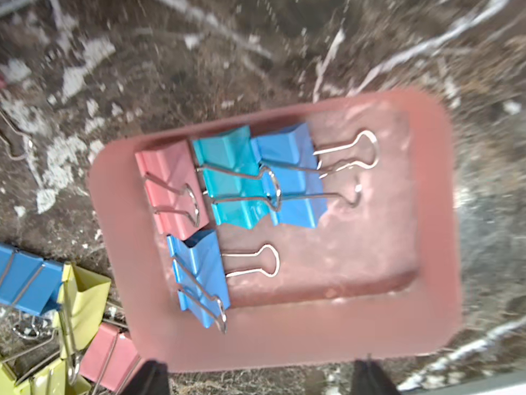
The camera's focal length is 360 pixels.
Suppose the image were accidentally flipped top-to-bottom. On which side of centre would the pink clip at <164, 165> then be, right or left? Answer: Left
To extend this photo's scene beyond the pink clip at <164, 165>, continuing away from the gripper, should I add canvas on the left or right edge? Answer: Left
